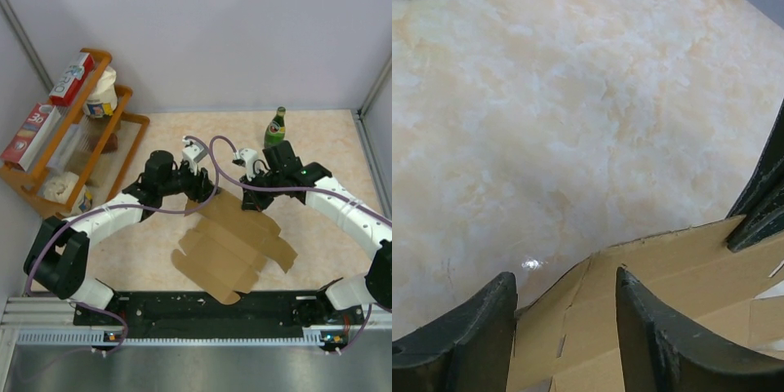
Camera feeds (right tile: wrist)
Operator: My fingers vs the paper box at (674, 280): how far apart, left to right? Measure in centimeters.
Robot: Should be 6.0cm to the right.
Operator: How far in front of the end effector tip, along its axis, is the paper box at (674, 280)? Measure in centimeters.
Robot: 3.2cm.
